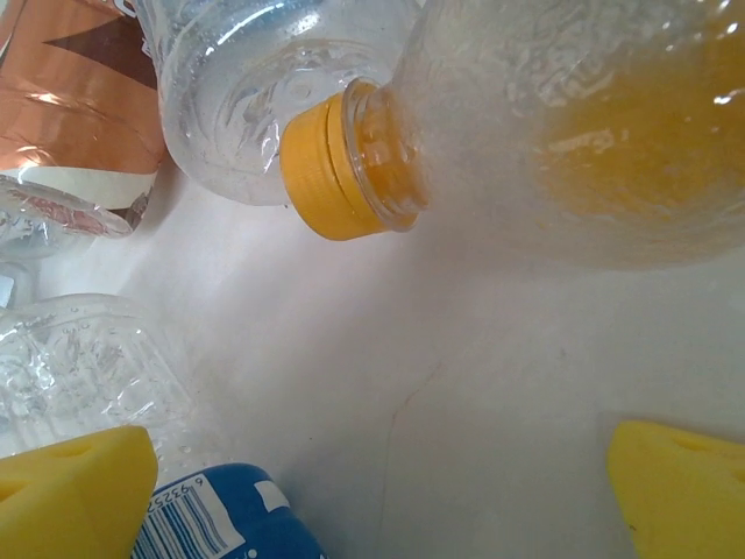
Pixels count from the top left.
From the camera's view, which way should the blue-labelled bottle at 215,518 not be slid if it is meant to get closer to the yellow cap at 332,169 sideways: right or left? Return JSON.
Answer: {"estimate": "left"}
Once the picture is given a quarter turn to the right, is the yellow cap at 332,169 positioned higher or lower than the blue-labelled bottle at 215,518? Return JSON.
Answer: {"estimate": "lower"}
